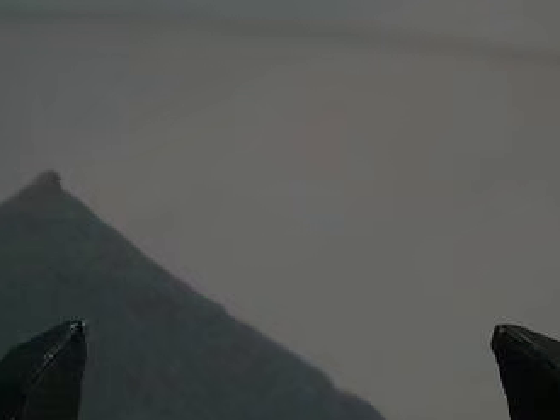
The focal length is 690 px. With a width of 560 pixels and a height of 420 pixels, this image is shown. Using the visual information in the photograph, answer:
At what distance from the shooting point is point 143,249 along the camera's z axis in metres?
0.524

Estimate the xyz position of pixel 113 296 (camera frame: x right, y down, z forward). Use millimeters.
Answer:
(-87, 45, 355)

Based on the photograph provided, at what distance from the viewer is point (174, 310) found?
1.170ft

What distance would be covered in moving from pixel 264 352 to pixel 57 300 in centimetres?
10.9

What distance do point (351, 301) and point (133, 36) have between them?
496 millimetres

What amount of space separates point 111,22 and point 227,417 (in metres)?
0.662

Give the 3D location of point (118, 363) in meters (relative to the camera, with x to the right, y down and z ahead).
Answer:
(-0.077, 0.073, 0.323)

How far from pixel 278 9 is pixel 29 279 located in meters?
0.574

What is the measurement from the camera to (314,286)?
502mm

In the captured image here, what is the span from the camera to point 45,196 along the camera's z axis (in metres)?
0.432

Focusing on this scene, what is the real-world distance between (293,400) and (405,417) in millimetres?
109

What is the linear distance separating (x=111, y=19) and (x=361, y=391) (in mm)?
618

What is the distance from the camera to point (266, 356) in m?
0.350

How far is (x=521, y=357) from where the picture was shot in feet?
0.339

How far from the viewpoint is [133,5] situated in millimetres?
860

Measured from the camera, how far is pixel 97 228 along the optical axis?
16.11 inches

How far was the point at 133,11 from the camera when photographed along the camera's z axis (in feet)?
2.833

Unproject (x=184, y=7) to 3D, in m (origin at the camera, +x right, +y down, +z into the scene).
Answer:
(-0.117, -0.245, 0.855)
